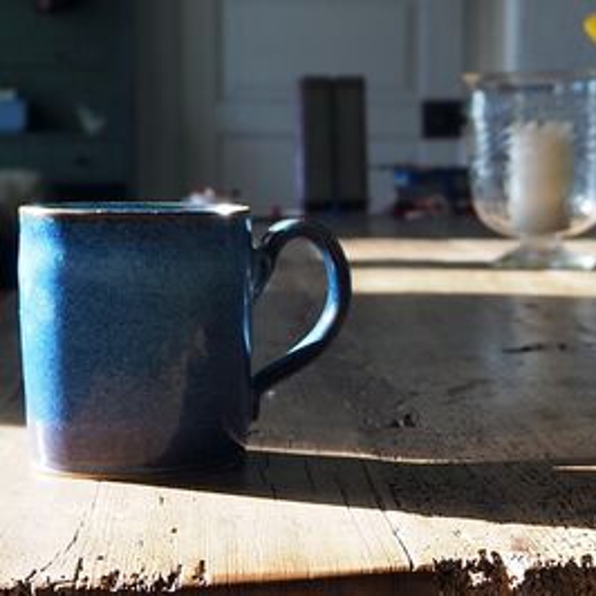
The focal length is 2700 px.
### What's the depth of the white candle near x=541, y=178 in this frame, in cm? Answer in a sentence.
The white candle near x=541, y=178 appears at a camera distance of 301.6 centimetres.

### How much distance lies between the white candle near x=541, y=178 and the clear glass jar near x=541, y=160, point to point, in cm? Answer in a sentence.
distance from the white candle near x=541, y=178 to the clear glass jar near x=541, y=160 is roughly 2.0 centimetres

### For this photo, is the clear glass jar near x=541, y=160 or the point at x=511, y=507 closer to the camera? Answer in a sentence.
Looking at the clear glass jar near x=541, y=160 and the point at x=511, y=507, what sits nearer the lens is the point at x=511, y=507.

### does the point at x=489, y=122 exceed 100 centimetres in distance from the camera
yes

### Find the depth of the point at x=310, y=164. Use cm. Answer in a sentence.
Seen from the camera, the point at x=310, y=164 lies at a depth of 451.2 centimetres.

